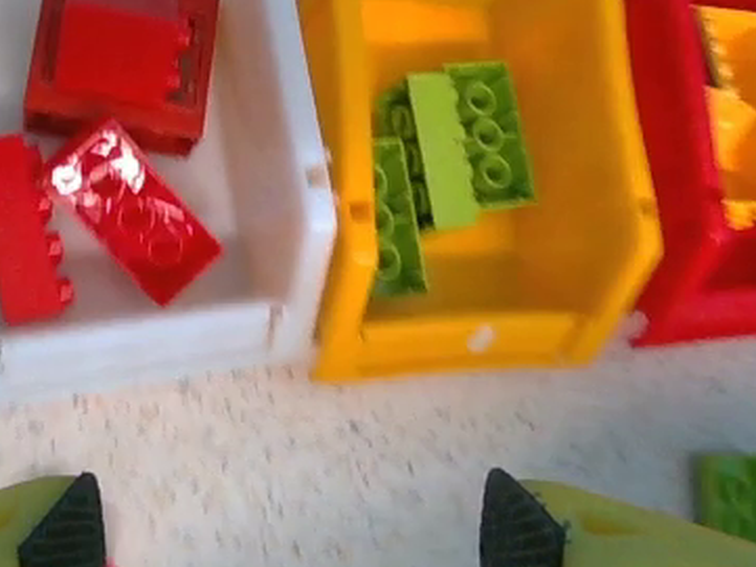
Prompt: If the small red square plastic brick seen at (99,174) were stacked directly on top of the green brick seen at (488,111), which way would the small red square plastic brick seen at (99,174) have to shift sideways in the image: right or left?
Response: Right.

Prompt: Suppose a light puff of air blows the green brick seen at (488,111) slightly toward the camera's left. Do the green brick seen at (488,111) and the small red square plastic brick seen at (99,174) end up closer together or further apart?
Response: Closer together.

